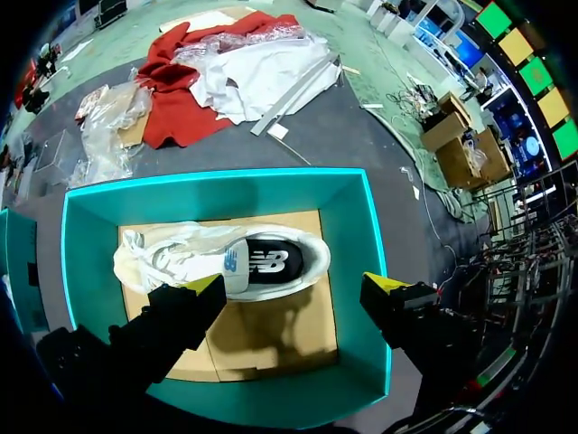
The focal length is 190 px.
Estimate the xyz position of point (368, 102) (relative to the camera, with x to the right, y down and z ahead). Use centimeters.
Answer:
(80.7, -109.8, 164.9)

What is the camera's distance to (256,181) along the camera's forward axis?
177mm

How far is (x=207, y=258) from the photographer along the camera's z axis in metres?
0.17

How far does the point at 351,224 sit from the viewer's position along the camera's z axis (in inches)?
8.87

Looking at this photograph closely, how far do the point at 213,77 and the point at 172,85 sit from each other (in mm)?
371

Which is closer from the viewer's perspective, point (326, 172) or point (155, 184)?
point (155, 184)

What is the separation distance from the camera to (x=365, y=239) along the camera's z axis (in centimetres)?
20.0

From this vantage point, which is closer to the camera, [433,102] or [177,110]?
[177,110]

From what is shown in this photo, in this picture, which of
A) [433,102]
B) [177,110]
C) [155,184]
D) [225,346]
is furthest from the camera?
[433,102]

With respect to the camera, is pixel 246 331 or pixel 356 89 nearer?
pixel 246 331

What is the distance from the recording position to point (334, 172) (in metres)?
0.19

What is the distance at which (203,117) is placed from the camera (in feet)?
3.70

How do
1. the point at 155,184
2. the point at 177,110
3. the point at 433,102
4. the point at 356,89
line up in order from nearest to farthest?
the point at 155,184 < the point at 177,110 < the point at 356,89 < the point at 433,102

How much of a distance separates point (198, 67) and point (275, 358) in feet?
5.69

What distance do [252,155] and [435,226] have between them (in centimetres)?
174.3

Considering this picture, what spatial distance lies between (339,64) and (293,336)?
7.899 feet

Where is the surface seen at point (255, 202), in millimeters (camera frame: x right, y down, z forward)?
(-44, -7, 233)

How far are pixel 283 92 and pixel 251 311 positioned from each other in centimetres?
152.6

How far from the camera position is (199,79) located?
1.08 metres

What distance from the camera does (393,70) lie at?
2171 mm

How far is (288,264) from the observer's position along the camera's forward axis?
0.792 feet

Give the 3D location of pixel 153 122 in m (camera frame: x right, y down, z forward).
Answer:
(-0.967, -0.608, 0.995)

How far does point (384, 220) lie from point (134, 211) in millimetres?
433
